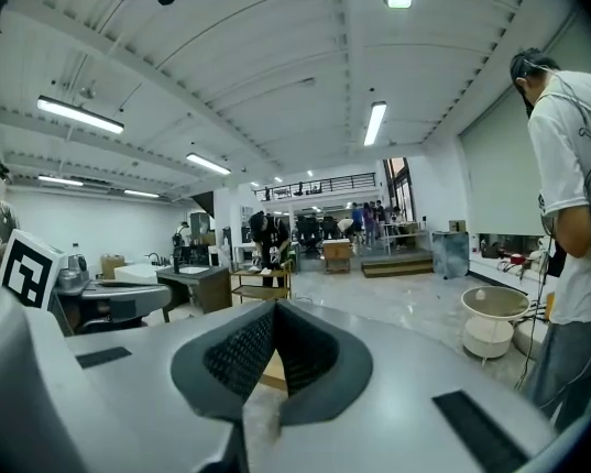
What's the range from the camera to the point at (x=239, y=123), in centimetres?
About 210.5 cm
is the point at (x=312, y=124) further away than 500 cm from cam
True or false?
False
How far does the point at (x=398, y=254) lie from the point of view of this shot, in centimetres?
About 360.4 cm
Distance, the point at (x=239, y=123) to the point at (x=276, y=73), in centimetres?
About 106.1 cm
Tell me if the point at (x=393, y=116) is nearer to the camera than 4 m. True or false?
True
